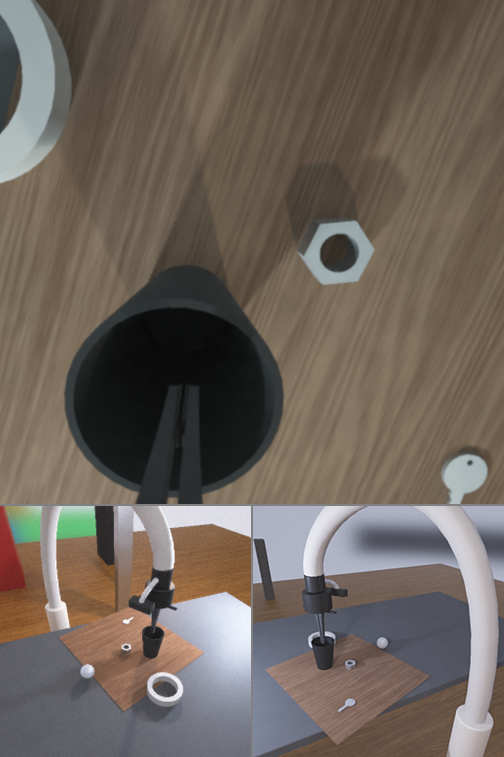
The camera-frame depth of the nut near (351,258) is 23.0 cm.
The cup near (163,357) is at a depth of 22.2 cm.
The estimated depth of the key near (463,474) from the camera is 27.3 cm.
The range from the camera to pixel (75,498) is 25.0 cm.
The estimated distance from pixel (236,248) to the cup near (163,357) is 7.1 cm.
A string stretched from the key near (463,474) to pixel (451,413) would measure 4.2 cm.
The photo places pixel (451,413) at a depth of 26.7 cm.
